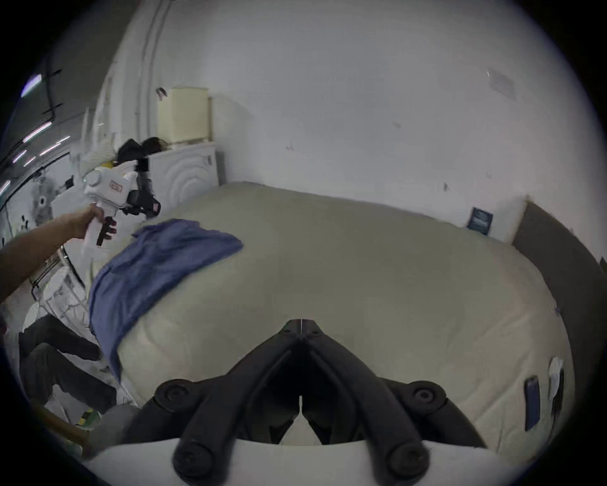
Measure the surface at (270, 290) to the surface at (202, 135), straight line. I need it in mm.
1389 mm.
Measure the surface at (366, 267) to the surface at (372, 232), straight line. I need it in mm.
220 mm.
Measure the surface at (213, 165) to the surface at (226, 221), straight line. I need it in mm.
790 mm.
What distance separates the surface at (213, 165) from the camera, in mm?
1158 mm.
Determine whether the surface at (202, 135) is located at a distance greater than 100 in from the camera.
No.
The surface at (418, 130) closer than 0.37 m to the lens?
No.
